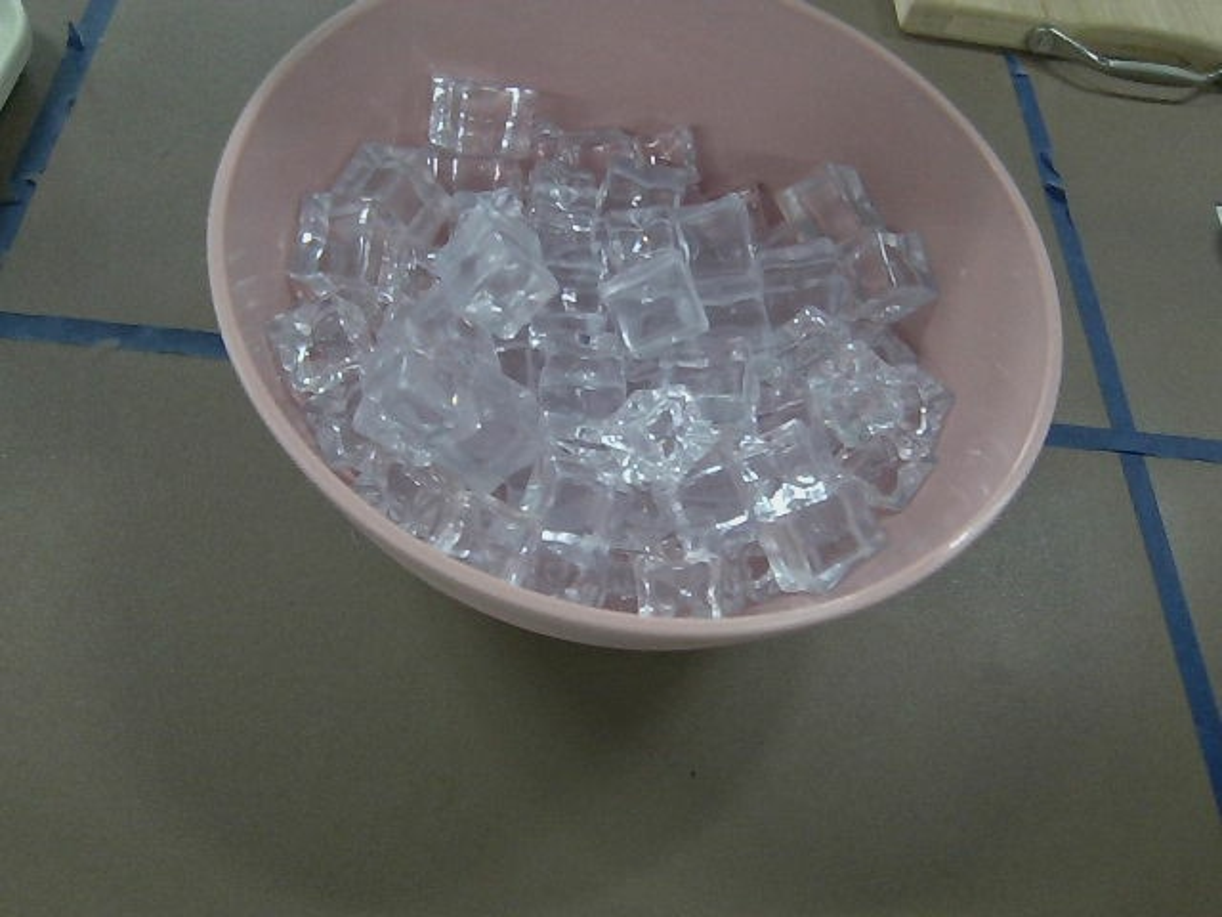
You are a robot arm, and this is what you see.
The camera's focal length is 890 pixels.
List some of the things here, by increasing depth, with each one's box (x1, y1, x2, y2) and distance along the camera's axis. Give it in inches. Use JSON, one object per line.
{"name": "clear plastic ice cube", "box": [634, 552, 722, 619], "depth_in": 8.3}
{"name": "clear plastic ice cube", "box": [267, 296, 372, 394], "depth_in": 8.4}
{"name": "clear plastic ice cube", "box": [433, 363, 542, 493], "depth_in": 8.6}
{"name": "clear plastic ice cube", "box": [758, 478, 884, 594], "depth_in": 8.8}
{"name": "clear plastic ice cube", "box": [603, 386, 718, 485], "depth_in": 8.8}
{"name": "clear plastic ice cube", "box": [538, 348, 626, 424], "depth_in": 9.0}
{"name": "clear plastic ice cube", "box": [433, 206, 559, 338], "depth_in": 9.0}
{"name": "clear plastic ice cube", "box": [288, 193, 414, 296], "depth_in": 9.1}
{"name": "clear plastic ice cube", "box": [600, 250, 708, 357], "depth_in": 9.4}
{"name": "clear plastic ice cube", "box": [330, 143, 449, 256], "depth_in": 9.7}
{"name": "clear plastic ice cube", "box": [596, 208, 680, 275], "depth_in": 10.0}
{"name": "clear plastic ice cube", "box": [676, 193, 754, 281], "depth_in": 10.1}
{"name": "clear plastic ice cube", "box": [758, 239, 850, 327], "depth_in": 10.3}
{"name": "clear plastic ice cube", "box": [428, 75, 537, 159], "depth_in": 10.3}
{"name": "clear plastic ice cube", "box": [846, 231, 938, 323], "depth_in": 10.4}
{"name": "clear plastic ice cube", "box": [598, 160, 691, 212], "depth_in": 10.5}
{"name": "clear plastic ice cube", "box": [777, 162, 882, 245], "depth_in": 10.7}
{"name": "pink bowl", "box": [208, 0, 1062, 650], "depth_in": 10.9}

